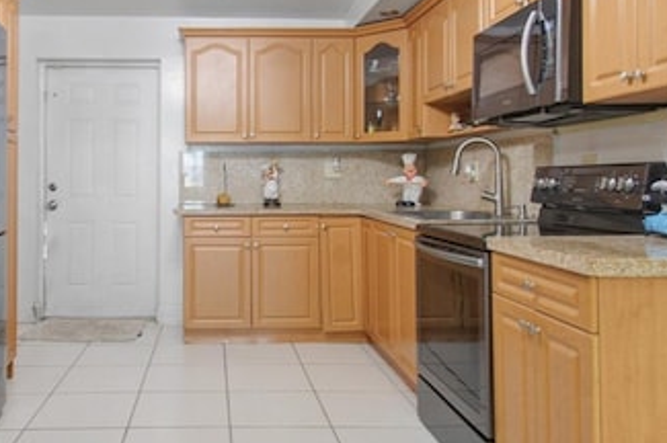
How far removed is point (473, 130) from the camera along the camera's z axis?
129 inches

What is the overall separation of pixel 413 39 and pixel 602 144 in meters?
1.68

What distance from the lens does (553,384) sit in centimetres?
174

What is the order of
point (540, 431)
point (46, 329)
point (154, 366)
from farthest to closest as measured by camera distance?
point (46, 329)
point (154, 366)
point (540, 431)

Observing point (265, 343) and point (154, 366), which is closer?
point (154, 366)

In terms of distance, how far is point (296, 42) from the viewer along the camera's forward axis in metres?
3.93

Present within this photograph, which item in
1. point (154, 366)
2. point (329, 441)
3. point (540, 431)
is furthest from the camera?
point (154, 366)

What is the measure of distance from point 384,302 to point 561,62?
5.73 feet

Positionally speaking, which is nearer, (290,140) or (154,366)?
(154,366)

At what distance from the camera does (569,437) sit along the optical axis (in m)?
1.68

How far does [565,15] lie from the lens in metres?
2.04

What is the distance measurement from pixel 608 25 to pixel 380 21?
221 cm

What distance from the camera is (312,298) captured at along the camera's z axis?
3.76 m

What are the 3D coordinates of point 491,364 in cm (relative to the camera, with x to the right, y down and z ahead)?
(51, 48, 208)

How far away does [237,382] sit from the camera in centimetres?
294

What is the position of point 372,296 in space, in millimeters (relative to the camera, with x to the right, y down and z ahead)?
(207, 465, 3663)

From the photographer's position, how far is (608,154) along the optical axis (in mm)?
2435

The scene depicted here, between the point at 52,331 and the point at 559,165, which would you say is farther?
the point at 52,331

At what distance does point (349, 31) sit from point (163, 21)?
144cm

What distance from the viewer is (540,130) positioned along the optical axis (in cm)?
287

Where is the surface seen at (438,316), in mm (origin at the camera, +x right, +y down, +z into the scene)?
(400, 385, 2447)

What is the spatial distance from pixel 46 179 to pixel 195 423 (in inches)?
99.4

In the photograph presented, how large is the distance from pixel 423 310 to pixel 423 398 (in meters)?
0.38
